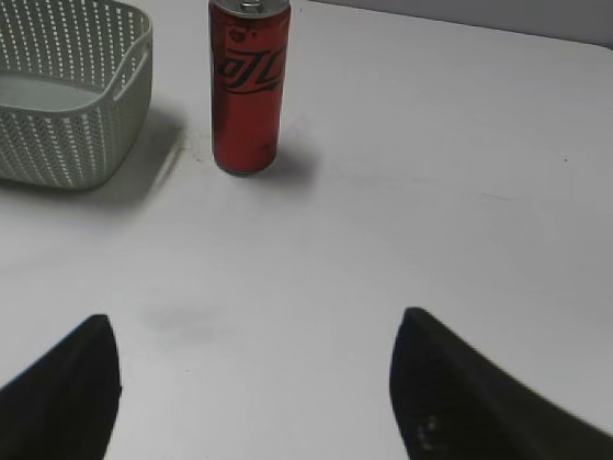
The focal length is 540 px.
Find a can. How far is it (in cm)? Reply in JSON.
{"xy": [248, 27], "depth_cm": 34.5}
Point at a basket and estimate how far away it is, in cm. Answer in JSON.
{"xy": [32, 90], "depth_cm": 49.4}
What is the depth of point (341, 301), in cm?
37.1
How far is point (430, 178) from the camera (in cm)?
45.3
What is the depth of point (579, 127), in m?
0.51
